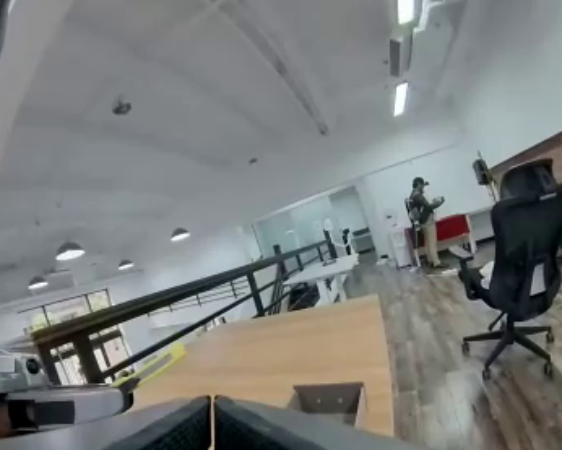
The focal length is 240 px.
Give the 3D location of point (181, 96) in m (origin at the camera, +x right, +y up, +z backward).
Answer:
(-1.298, 1.871, -3.203)

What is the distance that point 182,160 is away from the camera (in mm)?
4716

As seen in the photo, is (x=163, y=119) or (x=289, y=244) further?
(x=289, y=244)

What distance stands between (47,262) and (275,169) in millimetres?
5974

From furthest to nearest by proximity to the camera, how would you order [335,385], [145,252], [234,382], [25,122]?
1. [145,252]
2. [25,122]
3. [234,382]
4. [335,385]

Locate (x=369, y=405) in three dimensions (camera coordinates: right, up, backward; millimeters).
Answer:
(157, -273, -331)

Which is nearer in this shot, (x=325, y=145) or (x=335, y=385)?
(x=335, y=385)

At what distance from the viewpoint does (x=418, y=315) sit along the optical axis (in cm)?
246.7

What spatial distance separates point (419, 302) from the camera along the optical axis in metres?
2.818

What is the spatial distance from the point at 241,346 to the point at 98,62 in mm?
3099

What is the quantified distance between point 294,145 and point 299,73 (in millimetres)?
2630

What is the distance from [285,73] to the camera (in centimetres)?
346.5

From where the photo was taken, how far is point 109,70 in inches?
86.91

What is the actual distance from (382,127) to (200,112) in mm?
3827

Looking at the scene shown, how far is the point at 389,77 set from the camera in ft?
14.104

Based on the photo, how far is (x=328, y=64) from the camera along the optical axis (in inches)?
142.64

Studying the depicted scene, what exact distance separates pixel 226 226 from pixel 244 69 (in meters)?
3.357

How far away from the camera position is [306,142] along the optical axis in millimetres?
6063

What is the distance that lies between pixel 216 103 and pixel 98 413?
4.180 m

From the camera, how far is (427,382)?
1.338 metres

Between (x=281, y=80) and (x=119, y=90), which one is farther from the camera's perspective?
(x=281, y=80)

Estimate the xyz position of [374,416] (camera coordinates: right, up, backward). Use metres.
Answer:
(0.156, -0.270, -0.300)

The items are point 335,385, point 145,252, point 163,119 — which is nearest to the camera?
point 335,385
